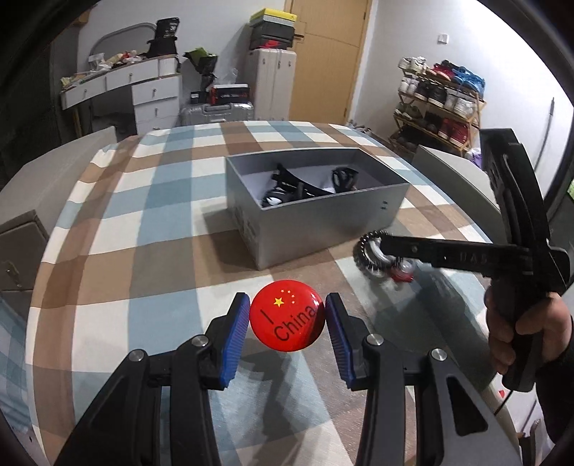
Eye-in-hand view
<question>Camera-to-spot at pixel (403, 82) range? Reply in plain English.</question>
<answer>In camera coordinates, the spot at pixel (403, 82) has a depth of 112.0 cm.</answer>
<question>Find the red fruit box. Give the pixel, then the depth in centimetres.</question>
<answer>I can't see the red fruit box here.</answer>
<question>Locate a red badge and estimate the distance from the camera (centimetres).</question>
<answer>(287, 314), 11.5 cm</answer>
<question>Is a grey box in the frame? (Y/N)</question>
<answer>Y</answer>
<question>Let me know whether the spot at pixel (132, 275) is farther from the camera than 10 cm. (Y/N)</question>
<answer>Y</answer>
